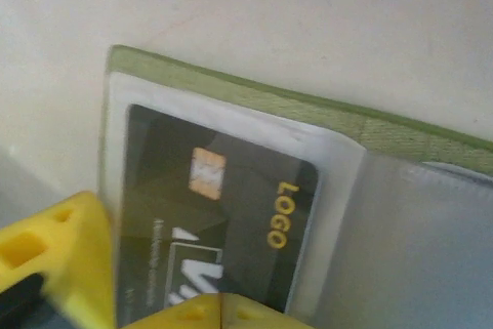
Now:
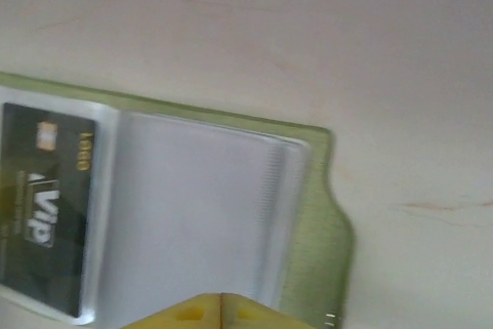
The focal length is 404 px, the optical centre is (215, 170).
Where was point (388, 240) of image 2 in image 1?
out of view
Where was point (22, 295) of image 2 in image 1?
out of view
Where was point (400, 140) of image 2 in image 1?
out of view
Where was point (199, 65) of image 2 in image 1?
out of view
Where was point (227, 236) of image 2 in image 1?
out of view
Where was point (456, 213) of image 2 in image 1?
out of view
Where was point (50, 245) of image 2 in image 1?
out of view
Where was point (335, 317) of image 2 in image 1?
out of view
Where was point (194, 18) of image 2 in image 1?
out of view
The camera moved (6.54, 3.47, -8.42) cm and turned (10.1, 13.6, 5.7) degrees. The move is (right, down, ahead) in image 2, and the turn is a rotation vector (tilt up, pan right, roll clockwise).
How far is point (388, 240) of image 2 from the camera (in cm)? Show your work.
Same point in image 1: out of view, so can't triangulate
Depth ≈ 13.6 cm
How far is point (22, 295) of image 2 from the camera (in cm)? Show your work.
Same point in image 1: out of view, so can't triangulate
Depth ≈ 18.9 cm
